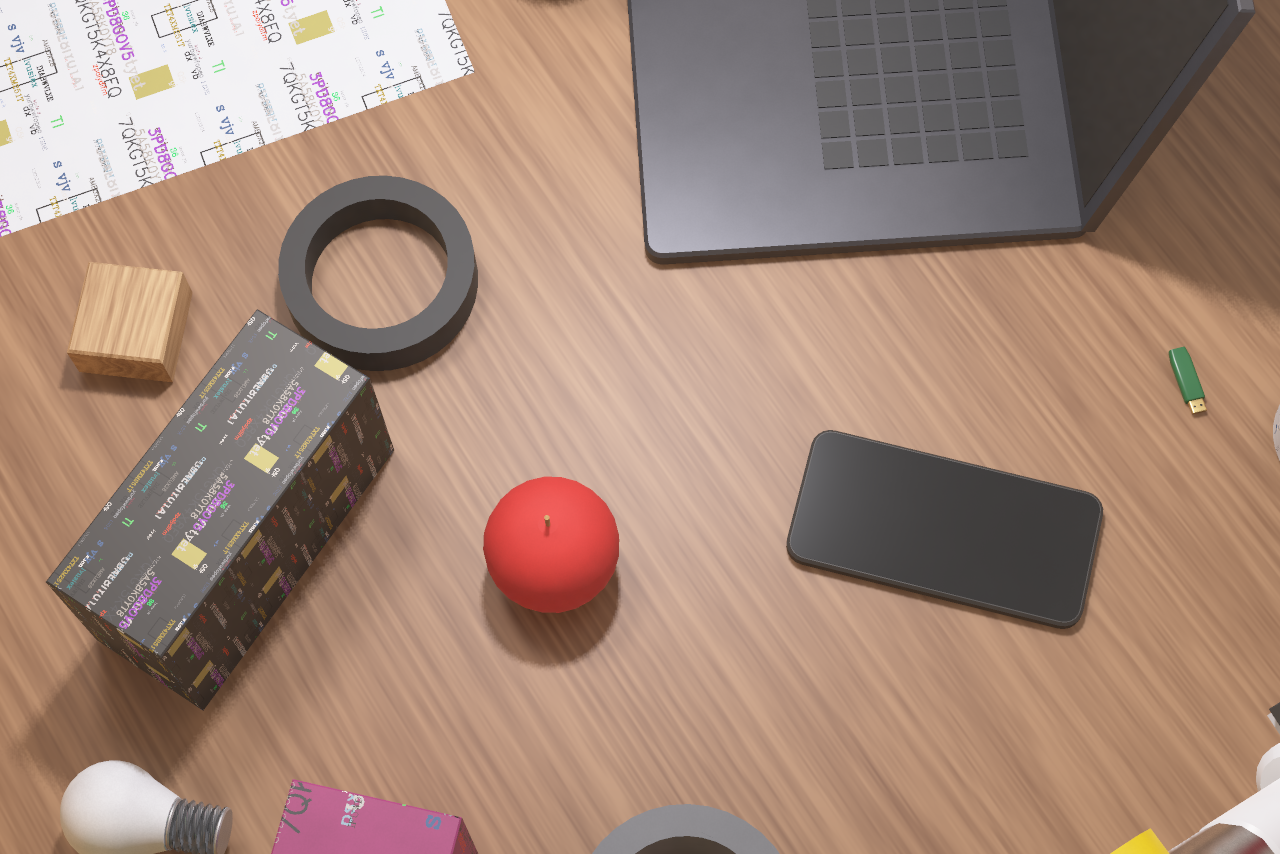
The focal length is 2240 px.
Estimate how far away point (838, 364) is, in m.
1.185
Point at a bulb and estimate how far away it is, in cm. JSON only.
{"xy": [137, 815], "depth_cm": 106.0}
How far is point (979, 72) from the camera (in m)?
1.233
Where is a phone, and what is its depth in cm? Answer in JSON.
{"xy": [946, 529], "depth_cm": 114.1}
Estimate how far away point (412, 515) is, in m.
1.158
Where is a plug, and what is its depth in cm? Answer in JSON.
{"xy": [1187, 379], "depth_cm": 117.2}
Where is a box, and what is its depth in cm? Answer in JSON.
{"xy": [226, 509], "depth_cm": 105.5}
